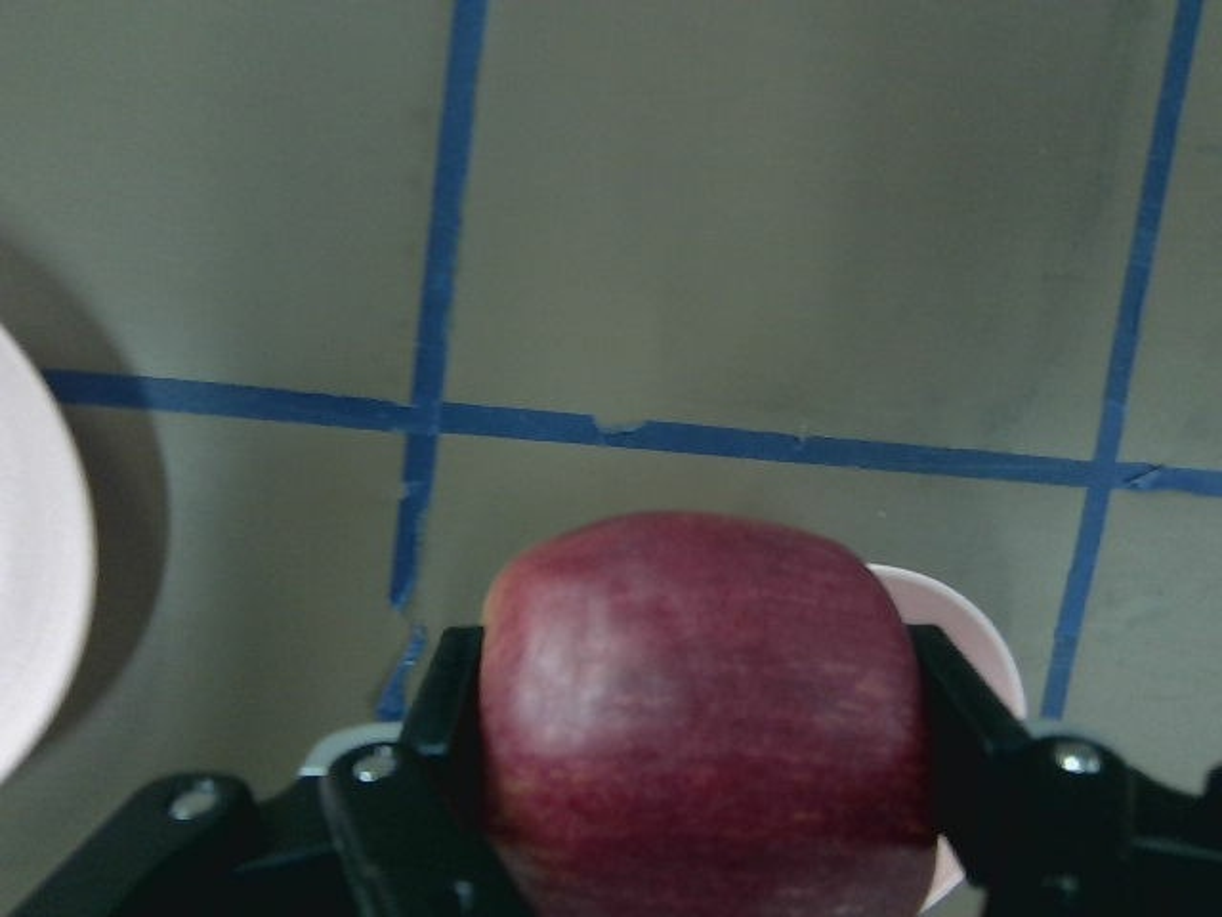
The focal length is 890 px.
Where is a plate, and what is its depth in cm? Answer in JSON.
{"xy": [48, 553], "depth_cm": 24.8}
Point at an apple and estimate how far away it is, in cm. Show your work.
Pixel: (701, 721)
Edges: (482, 714), (923, 714)
Span in the image = 923 - 482 = 441 px
Real span: about 6.3 cm
Depth = focal length * real span / span in the image = 890 * 6.3 / 441 = 12.7 cm
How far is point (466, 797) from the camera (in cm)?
11.8
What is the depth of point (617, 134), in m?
0.278
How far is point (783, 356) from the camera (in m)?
0.299
